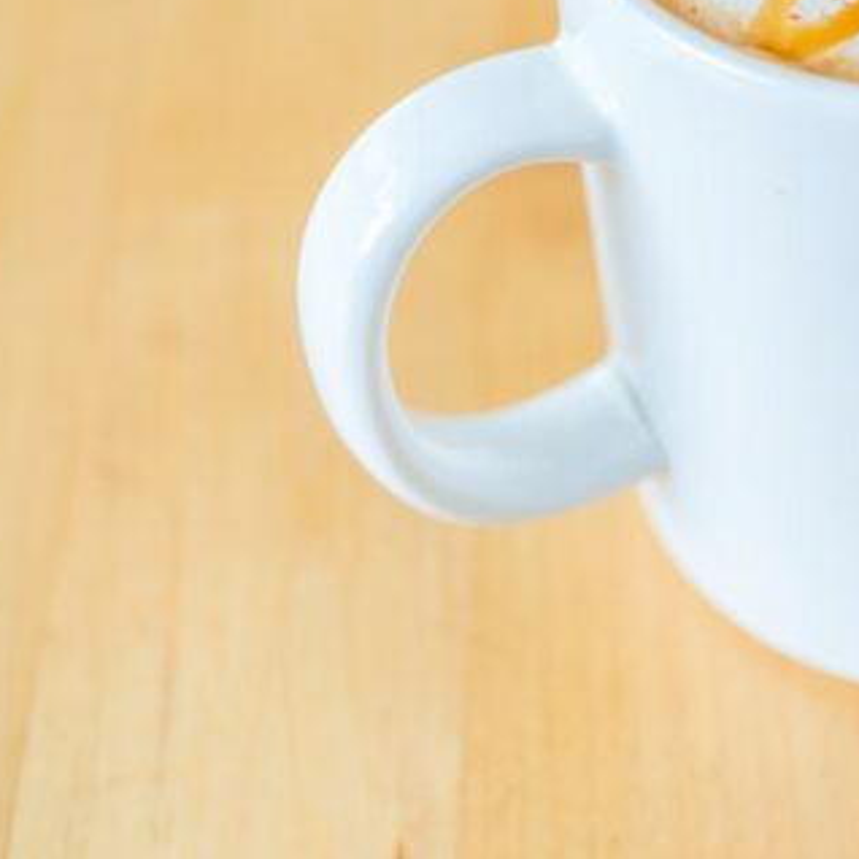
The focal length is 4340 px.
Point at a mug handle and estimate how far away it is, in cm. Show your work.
Position in the image: (368, 276)
Edges: (433, 82), (487, 519)
Span in the image = √((487 - 433)² + (519 - 82)²) = 440 px
True span ≈ 4.3 cm
Distance = focal length × true span / span in the image = 4340 × 4.3 / 440 = 42.4 cm
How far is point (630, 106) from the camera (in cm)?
42.5
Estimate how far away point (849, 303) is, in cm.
42.2
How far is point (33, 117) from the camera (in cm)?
53.5
